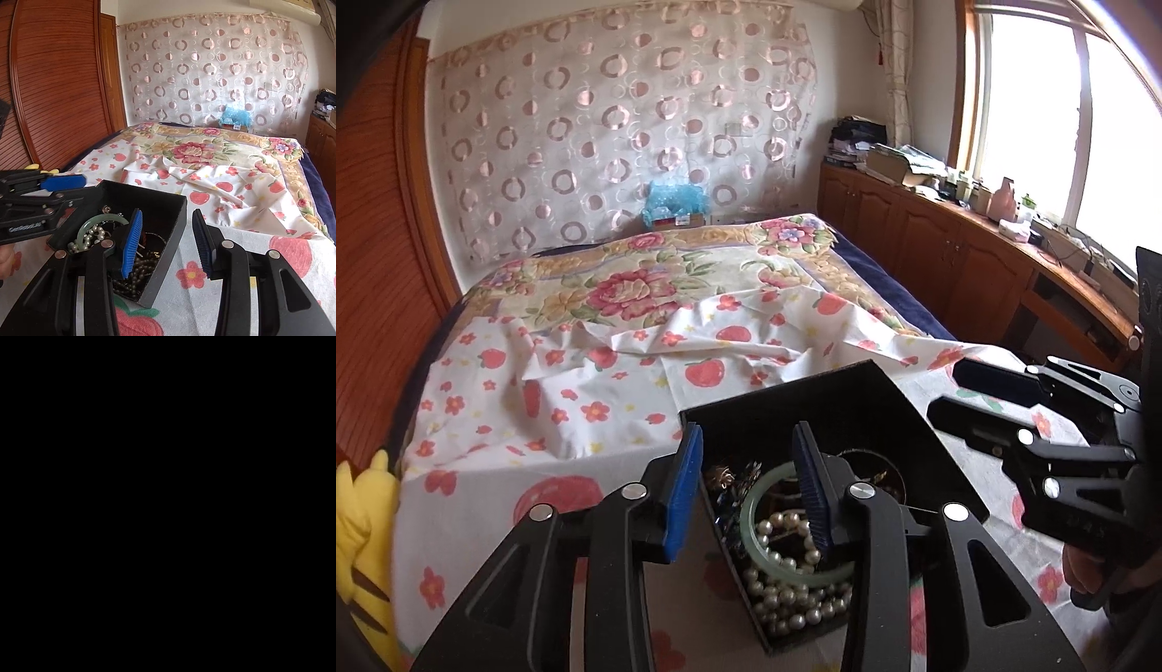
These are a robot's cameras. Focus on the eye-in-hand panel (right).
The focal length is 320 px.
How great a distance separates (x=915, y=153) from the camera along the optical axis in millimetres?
1321

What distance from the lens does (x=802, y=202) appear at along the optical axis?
6.514 ft

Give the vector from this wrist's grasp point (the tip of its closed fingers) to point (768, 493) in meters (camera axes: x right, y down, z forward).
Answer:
(0.011, 0.041, 0.029)

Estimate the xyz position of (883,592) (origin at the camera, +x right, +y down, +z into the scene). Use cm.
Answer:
(2.6, 4.6, 4.4)

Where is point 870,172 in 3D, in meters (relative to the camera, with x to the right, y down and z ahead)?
(0.696, -1.016, 1.515)

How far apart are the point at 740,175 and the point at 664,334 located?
4.810ft

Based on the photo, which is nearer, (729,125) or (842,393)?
(842,393)

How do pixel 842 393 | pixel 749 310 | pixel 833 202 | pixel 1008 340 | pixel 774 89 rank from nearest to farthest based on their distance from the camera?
1. pixel 842 393
2. pixel 749 310
3. pixel 1008 340
4. pixel 774 89
5. pixel 833 202

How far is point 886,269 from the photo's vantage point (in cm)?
159.6

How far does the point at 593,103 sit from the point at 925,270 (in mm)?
1945

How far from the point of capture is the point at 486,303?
0.746 m

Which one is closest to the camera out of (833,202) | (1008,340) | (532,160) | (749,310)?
(749,310)

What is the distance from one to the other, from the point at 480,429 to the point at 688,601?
57.2 cm

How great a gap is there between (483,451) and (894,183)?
1.870 meters

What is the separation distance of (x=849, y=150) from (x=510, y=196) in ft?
6.805

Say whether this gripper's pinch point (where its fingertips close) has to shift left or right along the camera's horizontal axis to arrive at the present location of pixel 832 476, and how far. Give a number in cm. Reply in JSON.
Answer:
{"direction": "right", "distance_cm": 2.5}

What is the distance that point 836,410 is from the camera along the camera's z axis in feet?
0.654

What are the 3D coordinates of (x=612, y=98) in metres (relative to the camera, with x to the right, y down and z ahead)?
(-0.736, -1.363, 1.181)

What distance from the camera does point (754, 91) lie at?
4.560 feet

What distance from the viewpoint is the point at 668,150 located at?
1534mm

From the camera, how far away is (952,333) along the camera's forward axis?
127.6 centimetres

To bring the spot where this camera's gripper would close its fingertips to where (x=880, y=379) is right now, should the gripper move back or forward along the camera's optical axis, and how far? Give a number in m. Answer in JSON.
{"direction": "forward", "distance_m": 0.058}

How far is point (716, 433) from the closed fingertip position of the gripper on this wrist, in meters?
0.047

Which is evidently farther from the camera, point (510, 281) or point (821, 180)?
point (821, 180)

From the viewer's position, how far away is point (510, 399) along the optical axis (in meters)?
0.524

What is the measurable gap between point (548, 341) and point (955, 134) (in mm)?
2128

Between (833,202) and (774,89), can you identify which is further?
(833,202)
